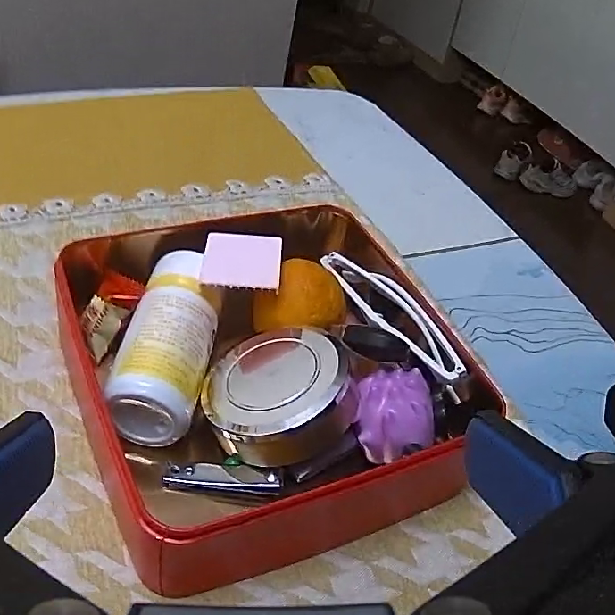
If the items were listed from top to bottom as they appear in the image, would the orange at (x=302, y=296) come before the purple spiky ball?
yes
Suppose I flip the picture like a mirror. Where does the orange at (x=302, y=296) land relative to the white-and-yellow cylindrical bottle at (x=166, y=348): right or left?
left
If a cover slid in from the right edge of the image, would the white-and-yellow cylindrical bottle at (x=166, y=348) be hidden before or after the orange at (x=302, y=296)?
after
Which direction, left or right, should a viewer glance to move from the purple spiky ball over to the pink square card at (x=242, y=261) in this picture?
left
